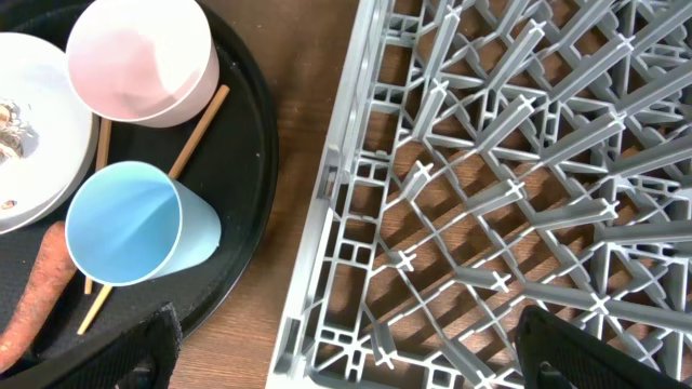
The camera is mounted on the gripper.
Prompt: Quick one: lateral offset from the jaws to the bowl at [41, 177]?
[A] left 10.7 in
[B] right 10.7 in
Response: A

Prompt: In which direction and by how much should the end effector translate sideways to align with the cup at [143, 59]?
[A] left 7.4 in
[B] right 7.4 in
Response: A

Prompt: If I want the jaws centered on the cup at [143, 59] vertically in the wrist view, how far up or down do I go?
[A] up 2.0 in
[B] down 2.0 in
Response: A

Prompt: Moving forward 5.4 in along where it's aimed, does the hand stay short of the cup at [143, 59]?
[A] No
[B] Yes
Response: B

